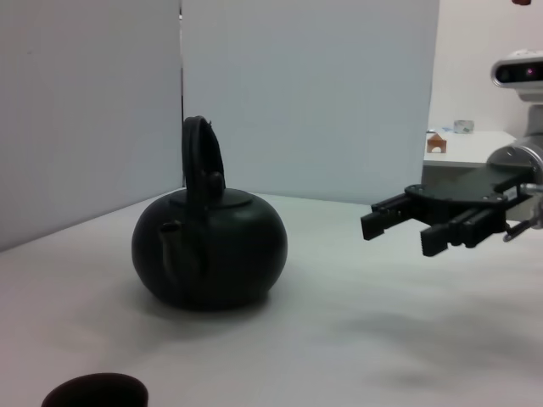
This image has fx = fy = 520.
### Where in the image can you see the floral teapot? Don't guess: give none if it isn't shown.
none

